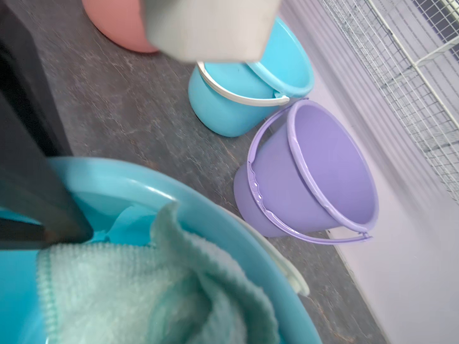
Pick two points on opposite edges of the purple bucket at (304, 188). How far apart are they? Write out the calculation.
True size ~ 22.7 cm
Edges: (246, 163), (372, 179)
Apparent size = sqrt((372 - 246)**2 + (179 - 163)**2) = 127 px
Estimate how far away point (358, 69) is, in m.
0.483
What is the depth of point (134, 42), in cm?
41.2
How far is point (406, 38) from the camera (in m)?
0.407
